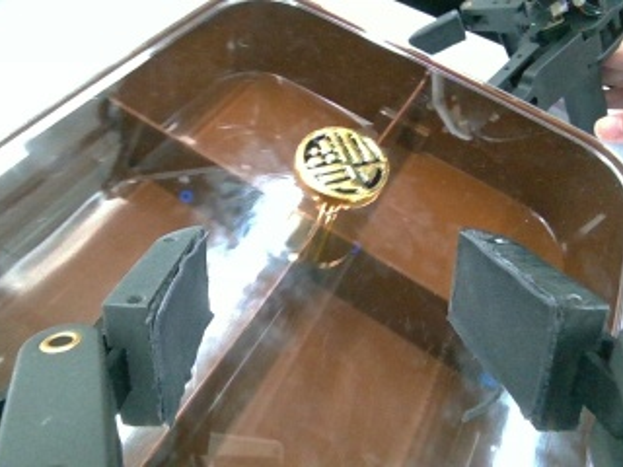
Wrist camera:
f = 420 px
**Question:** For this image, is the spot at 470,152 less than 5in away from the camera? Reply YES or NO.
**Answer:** NO.

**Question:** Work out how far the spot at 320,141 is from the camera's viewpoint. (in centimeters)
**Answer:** About 14.8cm.

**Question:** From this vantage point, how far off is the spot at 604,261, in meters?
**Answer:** About 0.201m.

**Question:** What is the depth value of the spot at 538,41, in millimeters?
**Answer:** About 250mm.

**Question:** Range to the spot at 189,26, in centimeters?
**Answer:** About 23.0cm.

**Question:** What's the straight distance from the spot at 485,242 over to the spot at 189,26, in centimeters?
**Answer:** About 20.8cm.

